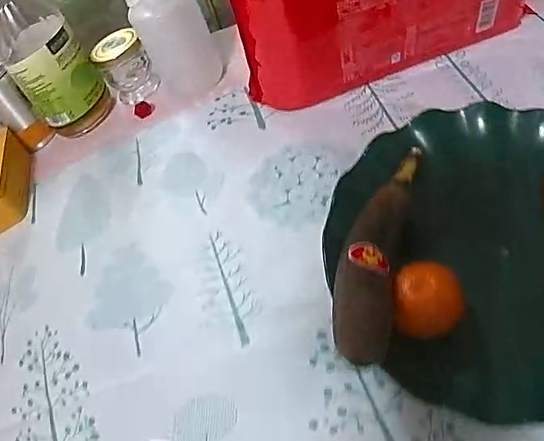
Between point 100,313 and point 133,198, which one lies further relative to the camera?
point 133,198

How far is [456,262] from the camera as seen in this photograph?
1.016ft

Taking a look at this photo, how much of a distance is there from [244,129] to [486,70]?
0.731ft

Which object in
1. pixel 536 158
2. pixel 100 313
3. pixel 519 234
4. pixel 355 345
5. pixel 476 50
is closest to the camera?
pixel 355 345

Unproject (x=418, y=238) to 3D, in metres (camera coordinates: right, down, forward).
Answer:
(0.097, 0.010, 0.326)

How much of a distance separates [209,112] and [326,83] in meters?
0.115

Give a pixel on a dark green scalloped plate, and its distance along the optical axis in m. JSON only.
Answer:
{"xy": [501, 136], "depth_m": 0.348}

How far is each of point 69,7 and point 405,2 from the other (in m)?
0.307

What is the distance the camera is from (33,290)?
40.0 cm

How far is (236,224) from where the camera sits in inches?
14.92

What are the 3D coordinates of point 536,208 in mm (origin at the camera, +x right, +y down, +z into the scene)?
(181, -14, 316)

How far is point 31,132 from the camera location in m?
0.497

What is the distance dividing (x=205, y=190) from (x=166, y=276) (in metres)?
0.079

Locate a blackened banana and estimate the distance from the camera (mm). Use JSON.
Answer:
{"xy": [374, 267], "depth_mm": 273}

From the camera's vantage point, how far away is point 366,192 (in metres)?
0.340

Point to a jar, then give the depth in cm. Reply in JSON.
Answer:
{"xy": [130, 70], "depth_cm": 47.9}

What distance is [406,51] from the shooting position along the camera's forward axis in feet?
1.360

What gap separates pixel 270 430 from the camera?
0.934 feet

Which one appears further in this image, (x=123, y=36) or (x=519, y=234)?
(x=123, y=36)

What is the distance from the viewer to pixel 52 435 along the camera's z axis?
31.9 centimetres
